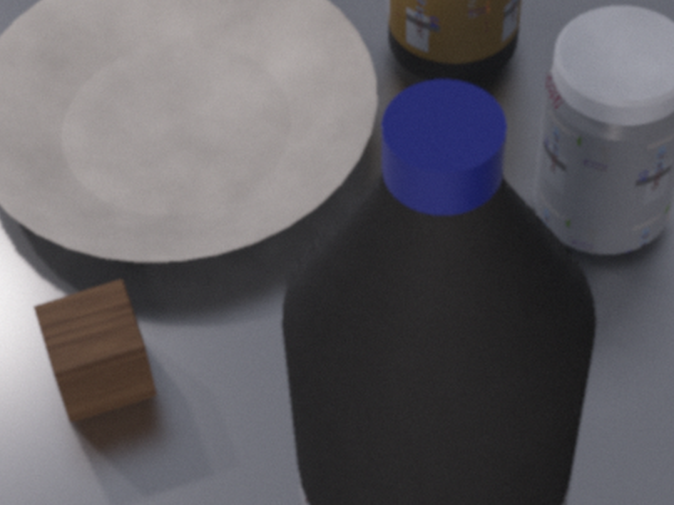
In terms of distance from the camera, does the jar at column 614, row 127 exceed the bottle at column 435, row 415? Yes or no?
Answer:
Yes.
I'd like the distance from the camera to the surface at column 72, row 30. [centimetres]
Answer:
About 83cm.
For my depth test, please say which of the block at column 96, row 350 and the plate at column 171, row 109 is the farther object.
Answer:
The plate.
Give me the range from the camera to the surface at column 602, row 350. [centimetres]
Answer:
About 71cm.
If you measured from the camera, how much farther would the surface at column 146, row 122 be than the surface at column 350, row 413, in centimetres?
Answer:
About 38cm.
